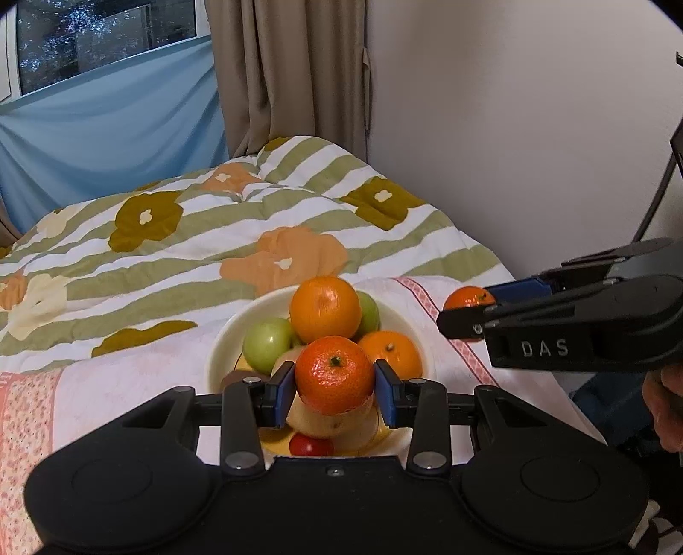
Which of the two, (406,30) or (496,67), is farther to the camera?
(406,30)

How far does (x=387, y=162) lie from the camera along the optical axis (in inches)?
49.98

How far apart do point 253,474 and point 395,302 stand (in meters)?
0.312

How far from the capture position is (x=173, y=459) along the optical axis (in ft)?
0.185

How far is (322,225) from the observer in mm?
754

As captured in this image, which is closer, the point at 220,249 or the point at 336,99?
the point at 220,249

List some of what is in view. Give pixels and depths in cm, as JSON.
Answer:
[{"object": "tangerine", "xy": [334, 375], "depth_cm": 13.1}, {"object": "wall", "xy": [512, 128], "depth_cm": 68.0}, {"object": "small red fruit", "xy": [310, 446], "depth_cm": 20.9}, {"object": "cream bowl", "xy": [222, 342], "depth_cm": 27.7}]

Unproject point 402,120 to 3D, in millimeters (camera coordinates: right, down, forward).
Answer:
(252, -678, 1072)

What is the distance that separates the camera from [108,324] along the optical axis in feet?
1.842

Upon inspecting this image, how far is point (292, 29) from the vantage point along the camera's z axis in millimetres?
835

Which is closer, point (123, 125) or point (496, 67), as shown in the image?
point (496, 67)

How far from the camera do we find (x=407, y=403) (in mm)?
105

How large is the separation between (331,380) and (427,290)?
26.3cm

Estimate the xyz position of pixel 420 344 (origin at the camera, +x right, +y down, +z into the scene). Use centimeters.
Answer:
(7.5, 4.2, 27.5)

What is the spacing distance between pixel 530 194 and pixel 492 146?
0.596ft

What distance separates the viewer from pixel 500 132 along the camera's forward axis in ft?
2.377

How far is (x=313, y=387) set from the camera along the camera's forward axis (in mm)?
131

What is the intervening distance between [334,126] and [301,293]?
49.57 inches
